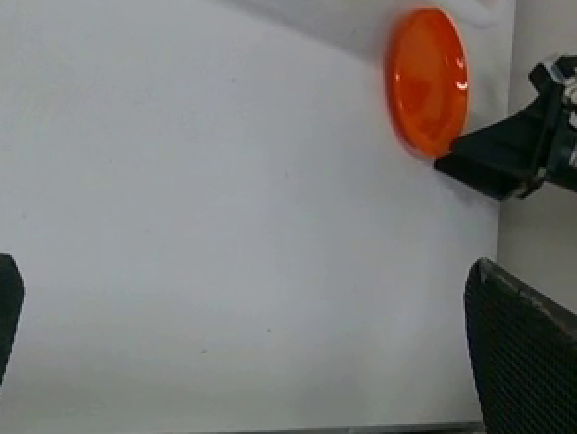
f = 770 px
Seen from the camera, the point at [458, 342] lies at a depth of 33.4 inches.
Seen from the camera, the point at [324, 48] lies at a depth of 25.2 inches.
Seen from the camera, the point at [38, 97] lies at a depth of 16.7 inches.
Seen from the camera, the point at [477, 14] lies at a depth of 23.1 inches.
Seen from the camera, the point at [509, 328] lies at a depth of 4.7 inches.
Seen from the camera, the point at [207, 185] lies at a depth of 20.9 inches.
